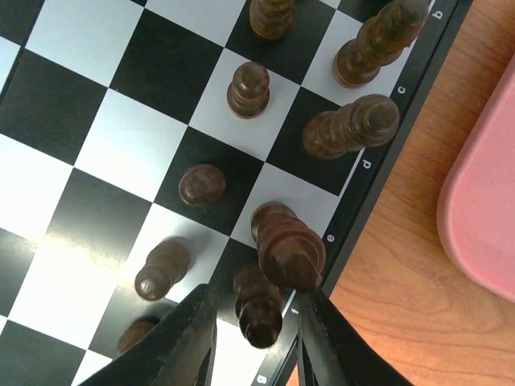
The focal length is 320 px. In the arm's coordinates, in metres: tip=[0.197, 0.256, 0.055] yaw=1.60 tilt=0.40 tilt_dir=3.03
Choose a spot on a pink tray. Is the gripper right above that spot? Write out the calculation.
Pink tray: pixel (476, 203)
Where the gripper would land: (261, 304)
Offset right in the picture ≈ 0.101 m
Offset up in the picture ≈ 0.027 m
Picture right, in the arm's axes = (cos(yaw), sin(yaw)) = (cos(1.60), sin(1.60)) = (-0.029, 1.000)
Picture up, in the arm's axes = (-sin(yaw), cos(yaw)) = (-1.000, -0.029)
Move = offset right · picture right + offset up · picture up = 0.101 · (-0.029, 1.000) + 0.027 · (-1.000, -0.029) = (-0.030, 0.100) m
New position = tip + move = (0.197, 0.256) + (-0.030, 0.100) = (0.167, 0.356) m
Distance to move = √((-0.030)² + 0.100²) = 0.104 m
Lined up (within 0.02 m)? 0.104 ≥ 0.02, so no
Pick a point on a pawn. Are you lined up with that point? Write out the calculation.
Pawn: pixel (249, 88)
Where the gripper would land: (261, 304)
Offset right in the picture ≈ -0.003 m
Offset up in the picture ≈ 0.064 m
Picture right, in the arm's axes = (cos(yaw), sin(yaw)) = (cos(1.60), sin(1.60)) = (-0.029, 1.000)
Picture up, in the arm's axes = (-sin(yaw), cos(yaw)) = (-1.000, -0.029)
Move = offset right · picture right + offset up · picture up = -0.003 · (-0.029, 1.000) + 0.064 · (-1.000, -0.029) = (-0.064, -0.005) m
New position = tip + move = (0.197, 0.256) + (-0.064, -0.005) = (0.133, 0.251) m
Distance to move = √((-0.064)² + (-0.005)²) = 0.064 m
Lined up (within 0.02 m)? 0.064 ≥ 0.02, so no
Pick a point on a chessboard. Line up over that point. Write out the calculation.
Chessboard: pixel (113, 84)
Where the gripper would land: (261, 304)
Offset right in the picture ≈ -0.053 m
Offset up in the picture ≈ 0.072 m
Picture right, in the arm's axes = (cos(yaw), sin(yaw)) = (cos(1.60), sin(1.60)) = (-0.029, 1.000)
Picture up, in the arm's axes = (-sin(yaw), cos(yaw)) = (-1.000, -0.029)
Move = offset right · picture right + offset up · picture up = -0.053 · (-0.029, 1.000) + 0.072 · (-1.000, -0.029) = (-0.070, -0.055) m
New position = tip + move = (0.197, 0.256) + (-0.070, -0.055) = (0.127, 0.201) m
Distance to move = √((-0.070)² + (-0.055)²) = 0.089 m
Already lined up (within 0.02 m)? 0.089 ≥ 0.02, so no
